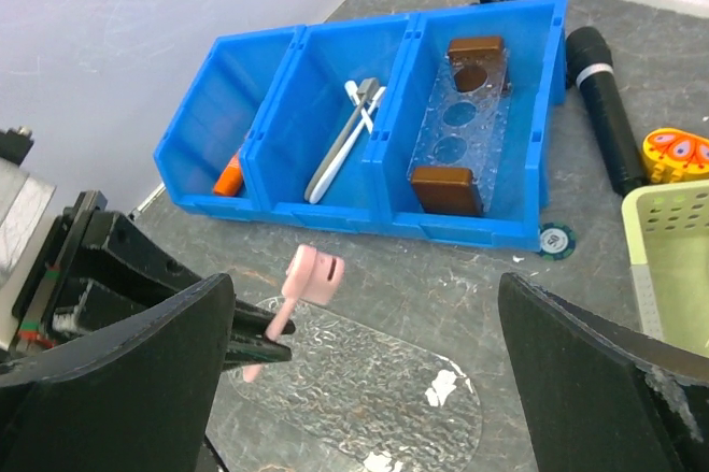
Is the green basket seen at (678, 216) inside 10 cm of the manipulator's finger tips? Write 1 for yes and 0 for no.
0

